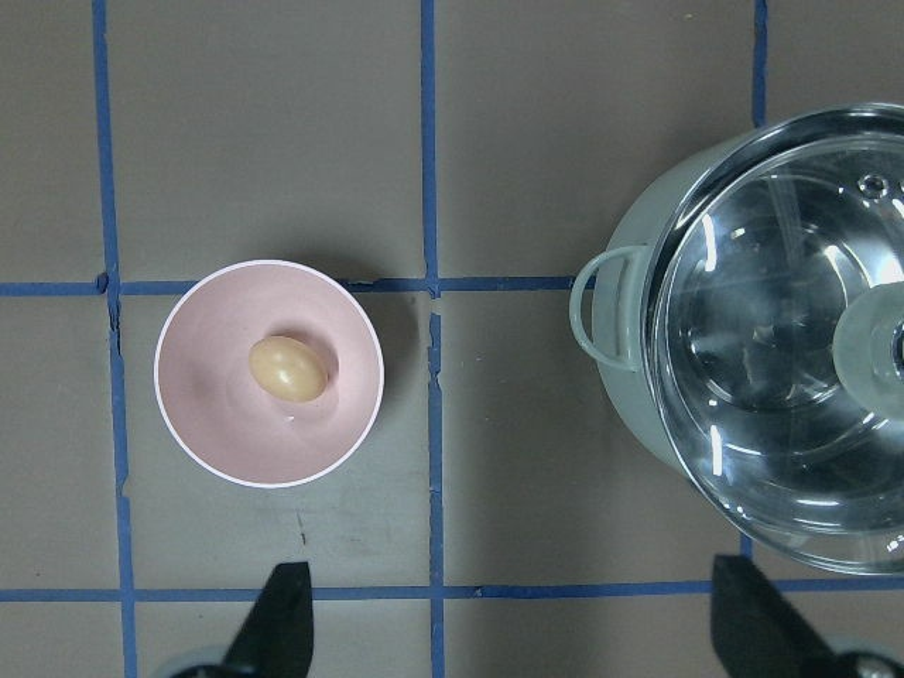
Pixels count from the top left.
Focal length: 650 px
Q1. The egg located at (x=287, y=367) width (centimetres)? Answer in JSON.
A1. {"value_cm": 5.9}

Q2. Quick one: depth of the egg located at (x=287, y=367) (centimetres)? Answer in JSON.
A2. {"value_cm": 45.5}

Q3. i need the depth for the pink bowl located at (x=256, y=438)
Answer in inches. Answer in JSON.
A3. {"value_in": 18.4}

